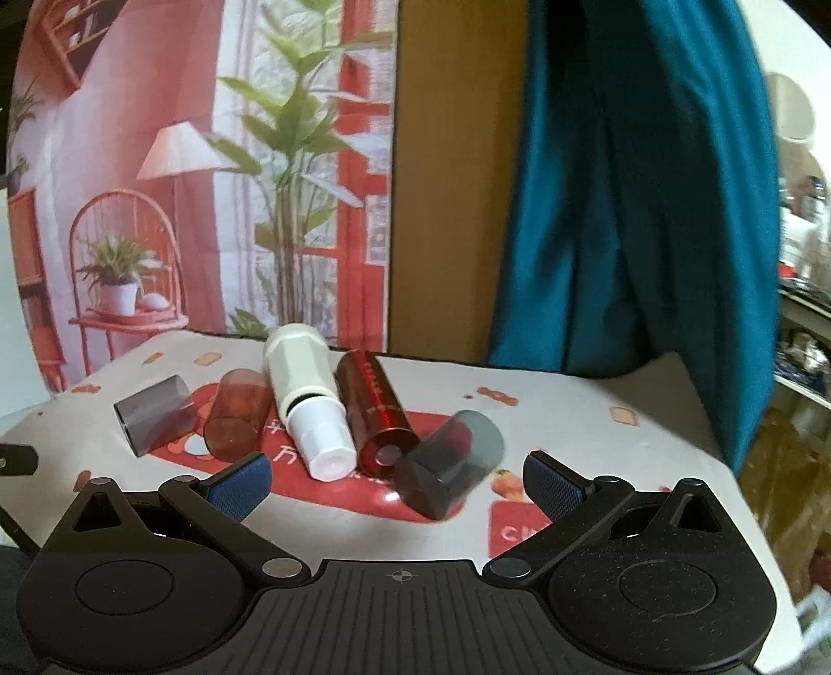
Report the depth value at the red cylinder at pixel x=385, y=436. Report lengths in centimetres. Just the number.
36.3
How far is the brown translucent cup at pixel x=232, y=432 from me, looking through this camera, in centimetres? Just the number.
36.5
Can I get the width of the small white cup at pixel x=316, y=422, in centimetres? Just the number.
5.4
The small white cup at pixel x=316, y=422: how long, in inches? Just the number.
3.5
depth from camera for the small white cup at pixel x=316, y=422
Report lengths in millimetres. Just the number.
370
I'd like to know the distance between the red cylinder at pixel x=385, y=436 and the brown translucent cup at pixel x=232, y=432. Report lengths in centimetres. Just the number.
15.7
